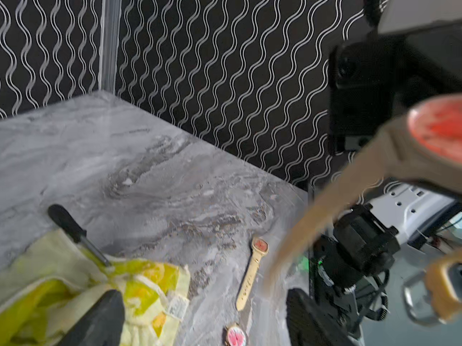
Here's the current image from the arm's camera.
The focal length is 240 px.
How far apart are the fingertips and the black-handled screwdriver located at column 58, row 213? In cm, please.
Approx. 37.2cm.

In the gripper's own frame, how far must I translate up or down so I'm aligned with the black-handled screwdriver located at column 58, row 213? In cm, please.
14.4cm down.

